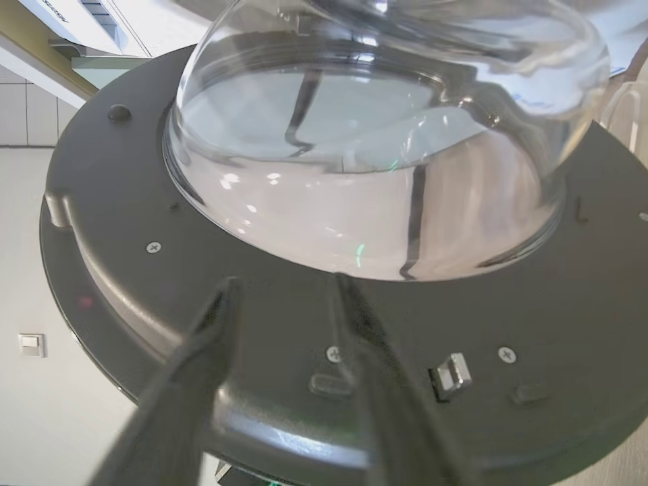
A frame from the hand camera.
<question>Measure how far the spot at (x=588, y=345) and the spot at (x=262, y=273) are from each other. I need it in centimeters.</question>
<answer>13.8</answer>
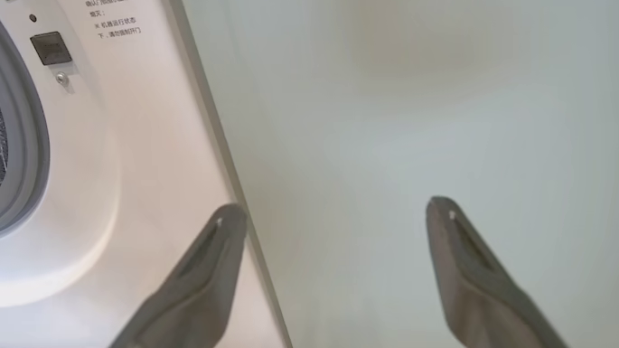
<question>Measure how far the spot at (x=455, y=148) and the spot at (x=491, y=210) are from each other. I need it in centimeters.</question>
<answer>7.0</answer>
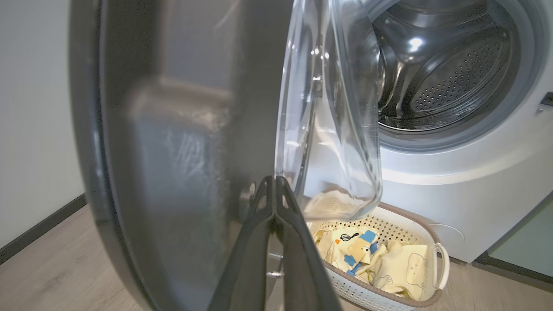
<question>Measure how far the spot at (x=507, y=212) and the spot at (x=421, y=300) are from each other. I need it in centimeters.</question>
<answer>26.8</answer>
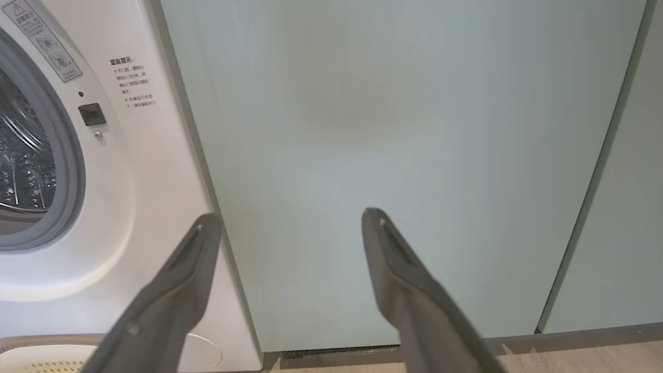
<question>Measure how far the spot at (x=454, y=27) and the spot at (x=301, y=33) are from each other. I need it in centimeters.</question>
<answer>13.3</answer>
